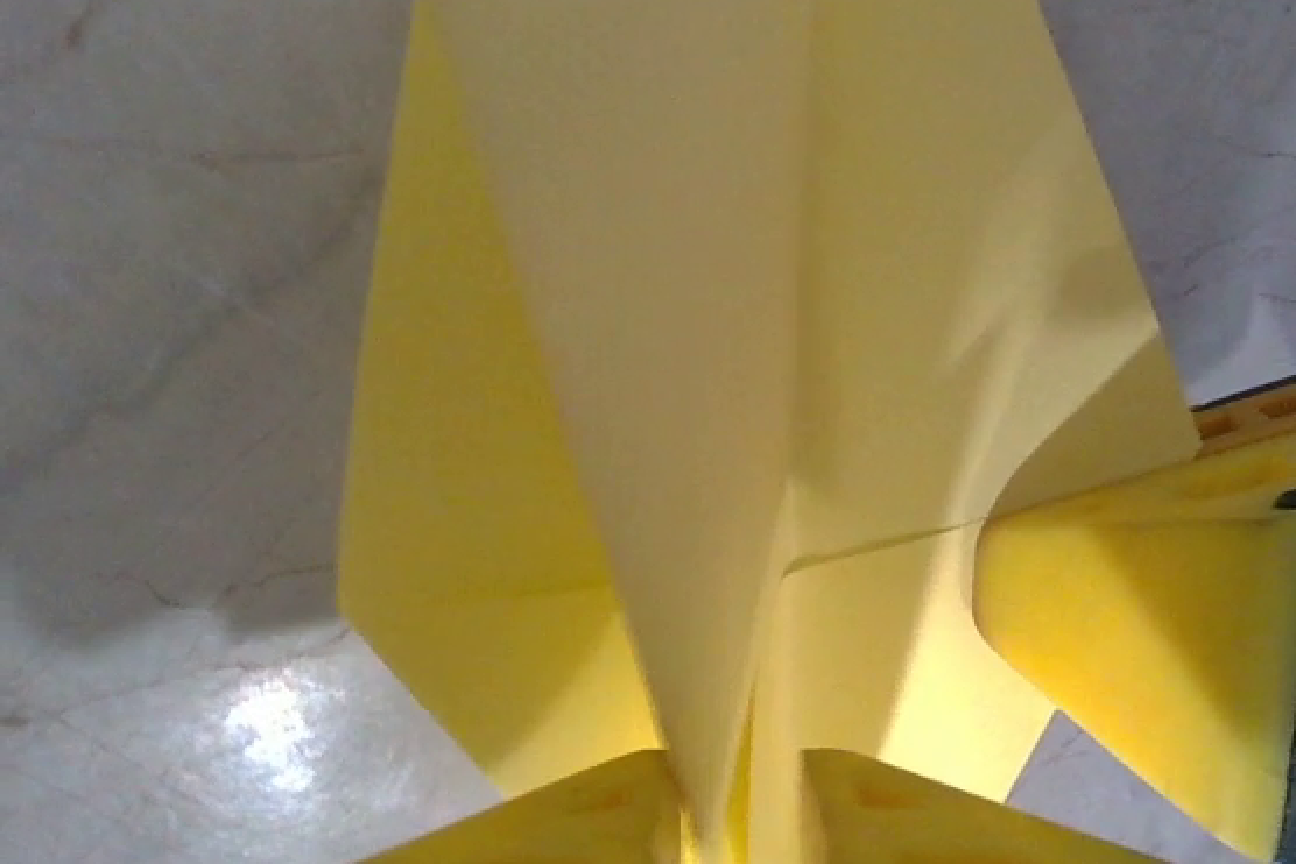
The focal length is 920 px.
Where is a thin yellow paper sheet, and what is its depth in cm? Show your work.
Pixel: (758, 292)
Edges: (353, 448), (1192, 448)
Size in the image = 1192 - 353 = 839 px
Real size ≈ 9.8 cm
Distance = focal length · real size / size in the image = 920 · 9.8 / 839 = 10.7 cm
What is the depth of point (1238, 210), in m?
0.159
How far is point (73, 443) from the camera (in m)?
0.094
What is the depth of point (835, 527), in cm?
10.9
